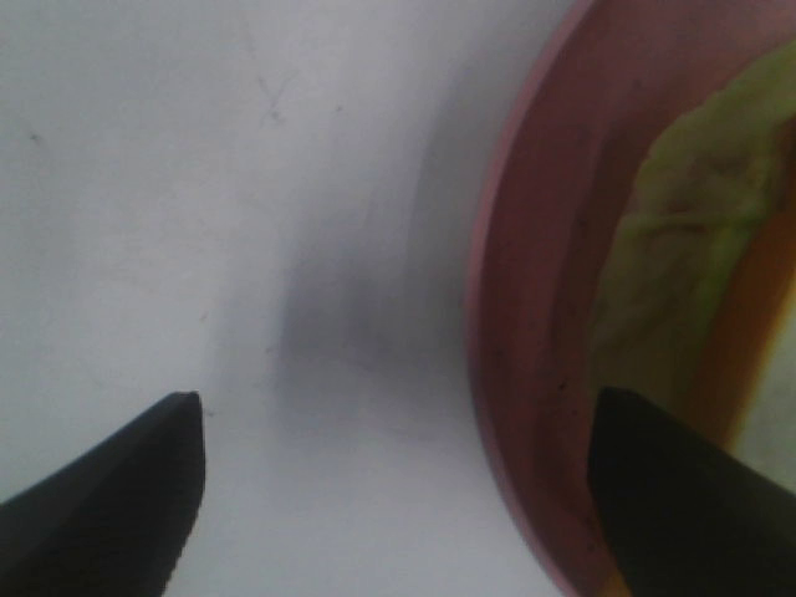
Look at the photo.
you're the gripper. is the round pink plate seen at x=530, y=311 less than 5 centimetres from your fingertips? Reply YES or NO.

NO

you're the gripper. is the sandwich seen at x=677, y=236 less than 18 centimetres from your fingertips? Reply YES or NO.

YES

